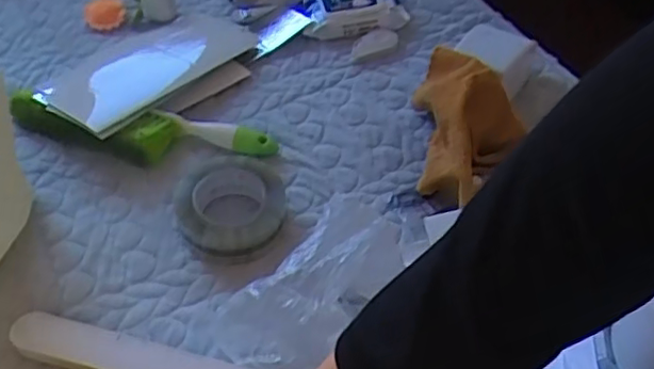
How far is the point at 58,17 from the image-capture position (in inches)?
34.87

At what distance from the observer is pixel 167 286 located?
2.255 ft

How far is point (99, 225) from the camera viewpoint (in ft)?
2.39

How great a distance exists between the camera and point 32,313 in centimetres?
62.5

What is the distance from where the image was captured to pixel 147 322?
65.4cm

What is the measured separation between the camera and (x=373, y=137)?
0.83 m

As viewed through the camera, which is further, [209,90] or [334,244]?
[209,90]

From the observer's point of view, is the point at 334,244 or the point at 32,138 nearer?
the point at 334,244

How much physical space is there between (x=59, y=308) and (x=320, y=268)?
0.27m

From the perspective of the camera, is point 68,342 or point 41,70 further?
point 41,70

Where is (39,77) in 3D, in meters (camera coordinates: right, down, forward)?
(-0.383, -0.143, 0.881)

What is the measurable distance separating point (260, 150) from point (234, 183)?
0.245 ft

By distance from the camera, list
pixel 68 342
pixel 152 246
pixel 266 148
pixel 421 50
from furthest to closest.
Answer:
pixel 421 50, pixel 266 148, pixel 152 246, pixel 68 342

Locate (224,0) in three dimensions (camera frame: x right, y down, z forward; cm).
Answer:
(-15.6, -27.8, 99.9)

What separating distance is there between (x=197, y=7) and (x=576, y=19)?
925 millimetres

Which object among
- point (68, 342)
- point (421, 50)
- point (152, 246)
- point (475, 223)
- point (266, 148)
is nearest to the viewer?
point (475, 223)

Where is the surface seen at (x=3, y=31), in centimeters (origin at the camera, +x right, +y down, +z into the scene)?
(-43.7, -20.7, 89.2)

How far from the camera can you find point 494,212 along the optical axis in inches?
11.42

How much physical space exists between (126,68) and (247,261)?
0.39m

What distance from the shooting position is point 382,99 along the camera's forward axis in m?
0.87

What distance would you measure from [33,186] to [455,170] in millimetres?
474

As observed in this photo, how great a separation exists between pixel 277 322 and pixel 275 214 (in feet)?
0.48

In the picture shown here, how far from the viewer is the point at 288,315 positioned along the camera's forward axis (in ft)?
1.97
